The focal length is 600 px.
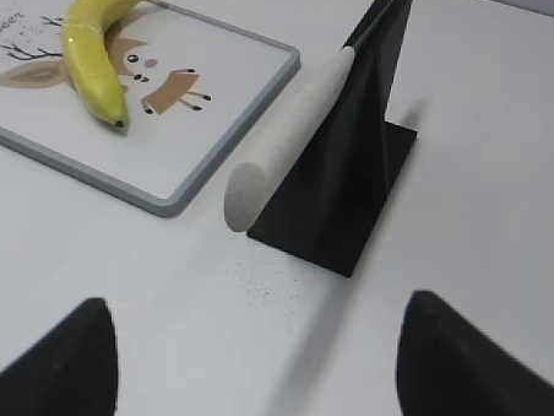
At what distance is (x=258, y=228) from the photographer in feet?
1.393

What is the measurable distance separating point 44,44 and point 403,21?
0.321m

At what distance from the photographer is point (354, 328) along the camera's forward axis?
38.2 centimetres

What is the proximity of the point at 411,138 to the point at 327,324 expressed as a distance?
0.189 m

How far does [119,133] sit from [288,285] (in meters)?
0.187

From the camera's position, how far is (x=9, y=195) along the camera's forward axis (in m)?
0.434

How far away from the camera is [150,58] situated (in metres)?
0.536

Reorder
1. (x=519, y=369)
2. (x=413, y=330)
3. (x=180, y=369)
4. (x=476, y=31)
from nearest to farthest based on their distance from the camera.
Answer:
(x=519, y=369) → (x=413, y=330) → (x=180, y=369) → (x=476, y=31)

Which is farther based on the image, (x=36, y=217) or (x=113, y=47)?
(x=113, y=47)

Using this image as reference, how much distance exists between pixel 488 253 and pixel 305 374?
0.162 m

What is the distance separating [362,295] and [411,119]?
18.6cm

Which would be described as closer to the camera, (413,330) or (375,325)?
(413,330)

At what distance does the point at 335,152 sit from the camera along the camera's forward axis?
355 mm

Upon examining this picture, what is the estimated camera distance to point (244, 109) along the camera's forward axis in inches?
19.67

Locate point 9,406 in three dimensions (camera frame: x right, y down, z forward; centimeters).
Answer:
(-3.6, 2.6, 8.0)

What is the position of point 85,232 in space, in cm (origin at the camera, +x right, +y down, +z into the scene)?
(-13.4, 1.7, 41.7)

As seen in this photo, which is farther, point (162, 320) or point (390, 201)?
point (390, 201)

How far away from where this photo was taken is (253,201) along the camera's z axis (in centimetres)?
26.2

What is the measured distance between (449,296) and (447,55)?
27.0cm

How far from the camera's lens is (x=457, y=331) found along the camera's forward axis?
100 mm

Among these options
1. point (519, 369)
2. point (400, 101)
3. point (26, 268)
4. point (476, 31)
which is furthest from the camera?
point (476, 31)

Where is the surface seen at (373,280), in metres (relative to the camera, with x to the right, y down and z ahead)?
(0.065, 0.049, 0.407)

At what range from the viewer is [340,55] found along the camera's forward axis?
33.3cm
